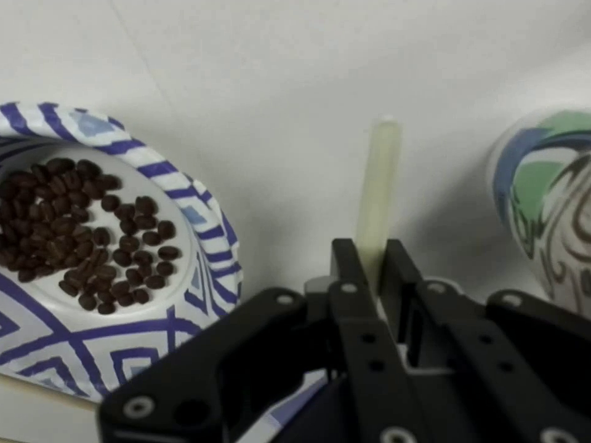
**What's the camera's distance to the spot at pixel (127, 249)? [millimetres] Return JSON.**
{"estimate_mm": 223}

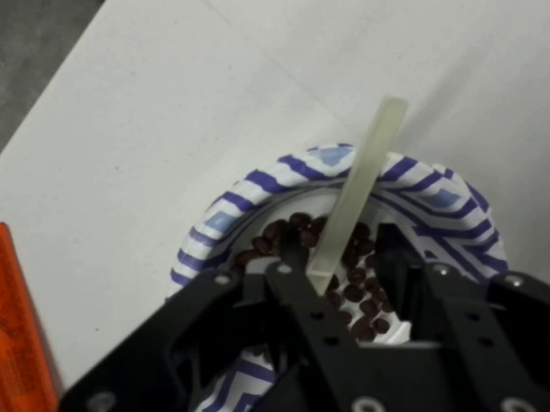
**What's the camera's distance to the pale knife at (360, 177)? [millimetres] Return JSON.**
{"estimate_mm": 161}

